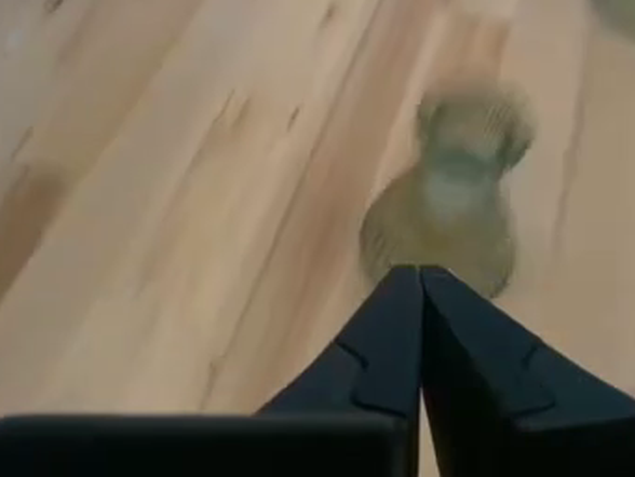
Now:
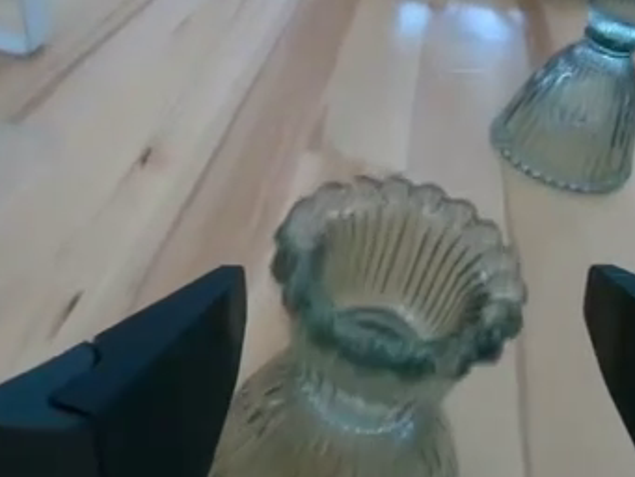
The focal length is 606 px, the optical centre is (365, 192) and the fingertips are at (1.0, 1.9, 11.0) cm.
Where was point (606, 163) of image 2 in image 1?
out of view
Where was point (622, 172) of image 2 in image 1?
out of view
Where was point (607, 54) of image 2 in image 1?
out of view
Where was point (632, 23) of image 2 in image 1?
out of view
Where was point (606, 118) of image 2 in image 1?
out of view
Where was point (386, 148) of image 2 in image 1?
[501, 1]
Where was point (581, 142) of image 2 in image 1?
out of view
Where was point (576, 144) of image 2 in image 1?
out of view
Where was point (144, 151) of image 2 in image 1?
[329, 9]
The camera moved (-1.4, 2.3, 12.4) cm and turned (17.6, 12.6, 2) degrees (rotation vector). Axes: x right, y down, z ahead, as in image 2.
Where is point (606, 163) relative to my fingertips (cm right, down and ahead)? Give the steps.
In image 1: out of view, so can't triangulate
Depth by eye: about 29.0 cm
Right of the camera = (x - centre x) * depth / focal length = (606 - 365) * 29.0 / 606 = 11.5 cm
Down from the camera = (y - centre y) * depth / focal length = (163 - 192) * 29.0 / 606 = -1.4 cm
Offset = (right, down, depth) - fingertips = (11.5, -1.4, 29.0) - (1.0, 1.9, 11.0) = (10.5, -3.3, 18.0) cm
Between the fingers? no
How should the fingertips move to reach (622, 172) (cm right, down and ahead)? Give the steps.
In image 1: out of view, so can't triangulate
Depth by eye: about 29.8 cm
Right of the camera: about 12.8 cm
Down from the camera: about -1.0 cm
Offset = (right, down, depth) - fingertips = (12.8, -1.0, 29.8) - (1.0, 1.9, 11.0) = (11.8, -2.9, 18.8) cm
Between the fingers? no
